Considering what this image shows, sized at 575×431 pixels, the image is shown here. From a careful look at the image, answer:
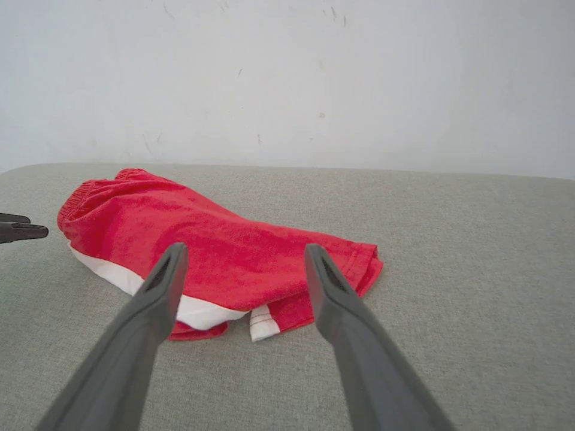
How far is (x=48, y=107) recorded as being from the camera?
0.605 meters

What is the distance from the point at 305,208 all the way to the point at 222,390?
0.738ft

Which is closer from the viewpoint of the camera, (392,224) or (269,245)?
(269,245)

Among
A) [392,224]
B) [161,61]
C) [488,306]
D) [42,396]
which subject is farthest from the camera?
[161,61]

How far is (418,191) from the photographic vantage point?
42.3cm

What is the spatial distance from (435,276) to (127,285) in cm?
28.4

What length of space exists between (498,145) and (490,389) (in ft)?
1.689

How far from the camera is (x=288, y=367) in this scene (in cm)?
21.7

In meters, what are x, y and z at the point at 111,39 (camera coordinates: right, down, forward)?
(-0.335, -0.339, 0.511)

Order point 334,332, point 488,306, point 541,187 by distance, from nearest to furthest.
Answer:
1. point 334,332
2. point 488,306
3. point 541,187

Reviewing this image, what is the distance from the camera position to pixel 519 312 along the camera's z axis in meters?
0.262

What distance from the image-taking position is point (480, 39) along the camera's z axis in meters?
0.483

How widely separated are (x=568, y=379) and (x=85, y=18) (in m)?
0.798

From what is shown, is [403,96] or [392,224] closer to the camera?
[392,224]

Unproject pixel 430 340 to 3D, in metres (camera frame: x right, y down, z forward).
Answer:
(0.109, 0.096, 0.239)

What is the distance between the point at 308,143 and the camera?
615 millimetres

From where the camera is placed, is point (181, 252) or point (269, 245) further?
point (269, 245)

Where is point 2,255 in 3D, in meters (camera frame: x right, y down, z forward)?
(-0.328, 0.047, 0.291)

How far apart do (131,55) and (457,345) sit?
26.04 inches

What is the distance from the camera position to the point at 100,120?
615mm

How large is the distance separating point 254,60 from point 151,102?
0.236 metres

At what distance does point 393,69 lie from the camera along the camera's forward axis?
0.519 metres

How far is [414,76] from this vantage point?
0.525 m
